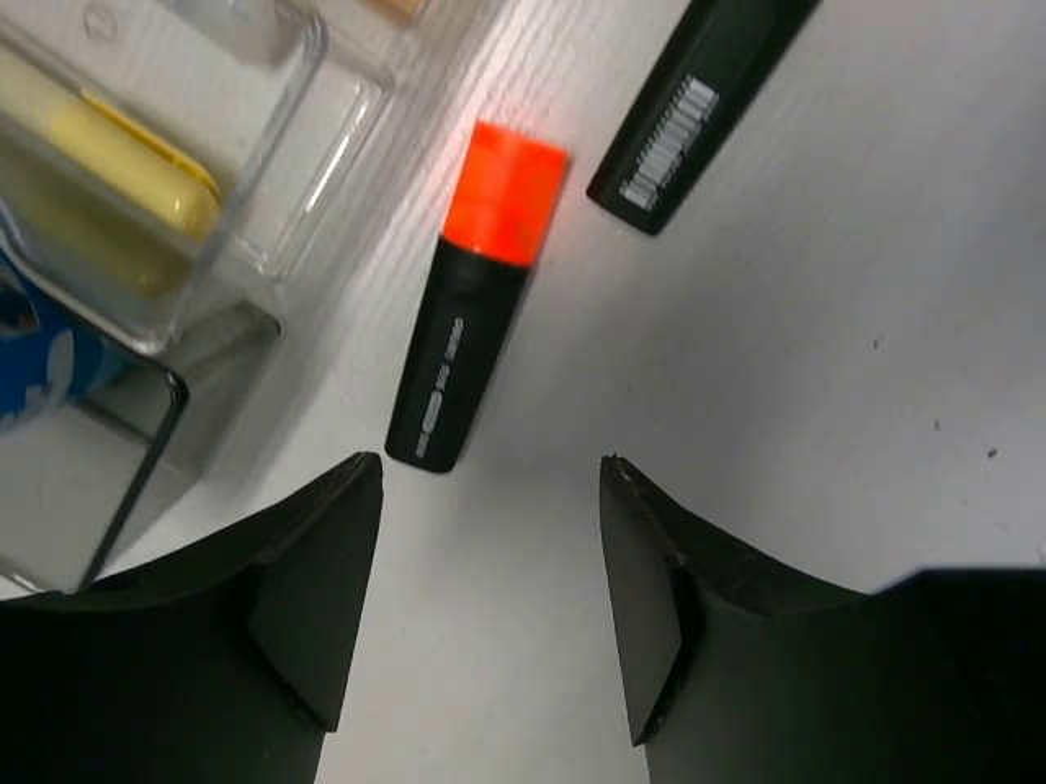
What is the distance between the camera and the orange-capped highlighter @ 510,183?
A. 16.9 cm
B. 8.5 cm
A

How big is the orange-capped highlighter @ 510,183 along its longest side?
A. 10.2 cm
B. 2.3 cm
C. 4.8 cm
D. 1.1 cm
A

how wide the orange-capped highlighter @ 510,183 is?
2.5 cm

